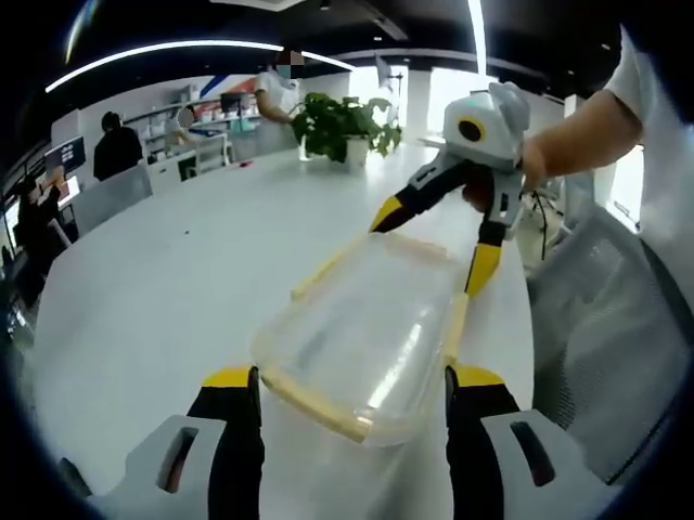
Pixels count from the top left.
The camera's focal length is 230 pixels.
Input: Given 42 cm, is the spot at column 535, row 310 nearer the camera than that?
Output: Yes.
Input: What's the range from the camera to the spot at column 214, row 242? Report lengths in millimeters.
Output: 343 mm.
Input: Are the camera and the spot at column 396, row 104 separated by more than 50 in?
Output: Yes.
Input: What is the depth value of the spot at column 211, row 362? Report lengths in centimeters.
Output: 17.0 cm.
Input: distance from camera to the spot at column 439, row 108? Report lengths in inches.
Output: 159.1 in.
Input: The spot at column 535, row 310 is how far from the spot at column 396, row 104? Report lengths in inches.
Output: 86.5 in.
